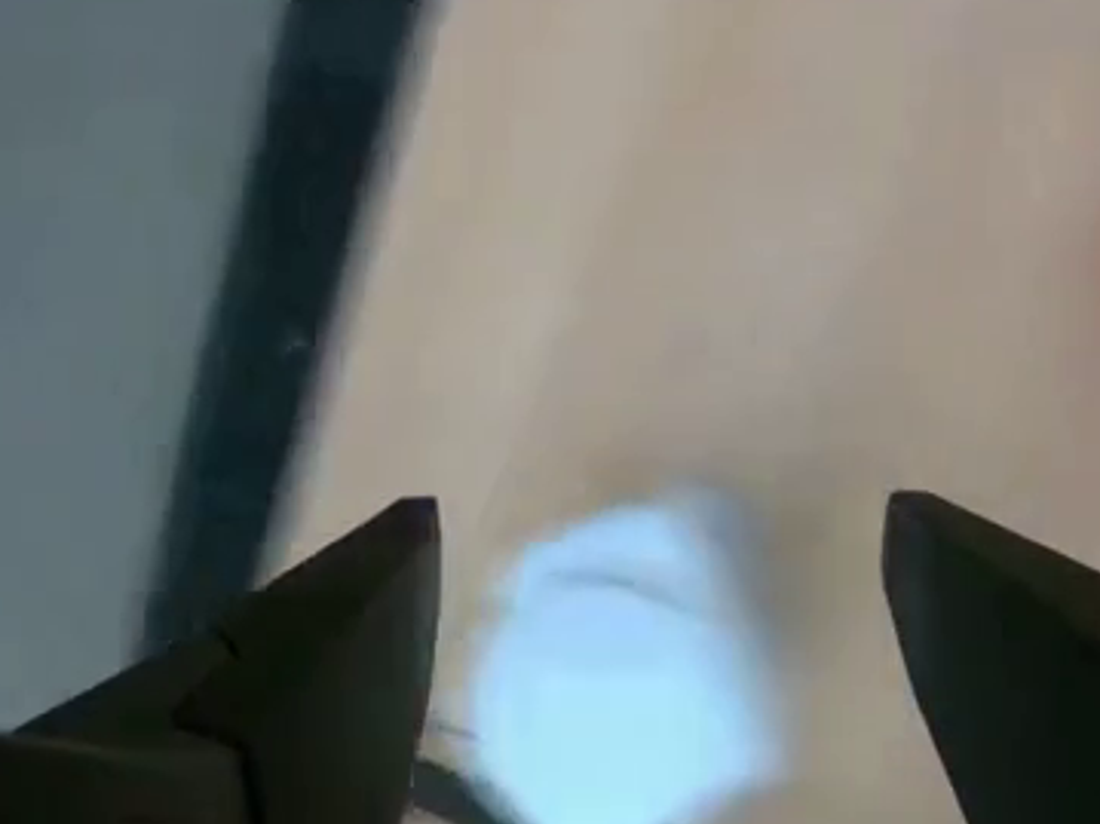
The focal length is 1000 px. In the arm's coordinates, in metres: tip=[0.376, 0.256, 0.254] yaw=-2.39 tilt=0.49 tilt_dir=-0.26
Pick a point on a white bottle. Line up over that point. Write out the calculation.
White bottle: pixel (626, 699)
Where the gripper would land: (756, 487)
Offset right in the picture: about -0.010 m
Offset up in the picture: about -0.024 m
Picture right, in the arm's axes = (cos(yaw), sin(yaw)) = (cos(-2.39), sin(-2.39)) = (-0.731, -0.683)
Picture up, in the arm's axes = (-sin(yaw), cos(yaw)) = (0.683, -0.731)
Move = offset right * picture right + offset up * picture up = -0.010 * (-0.731, -0.683) + (-0.024) * (0.683, -0.731) = (-0.009, 0.024) m
Goal = tip + move = (0.376, 0.256) + (-0.009, 0.024) = (0.367, 0.280) m
Length of the move = sqrt((-0.009)^2 + 0.024^2) = 0.026 m
Lined up before the move (within 0.02 m)? 0.026 >= 0.02, so no
